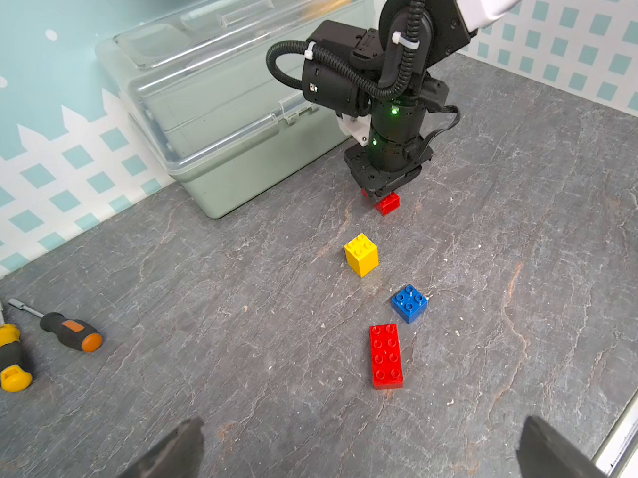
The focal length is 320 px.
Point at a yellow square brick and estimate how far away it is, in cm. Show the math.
Location: (363, 258)
Edge pixels: (351, 241), (372, 268)
Span in the image = sqrt((372 - 351)**2 + (268 - 241)**2) = 34 px
True span ~ 4.5 cm
Depth = focal length * true span / span in the image = 320 * 4.5 / 34 = 42.4 cm
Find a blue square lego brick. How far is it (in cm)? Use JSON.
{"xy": [410, 303], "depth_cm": 38.1}
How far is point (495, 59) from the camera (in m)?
0.699
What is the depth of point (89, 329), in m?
0.407
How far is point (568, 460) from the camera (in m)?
0.080
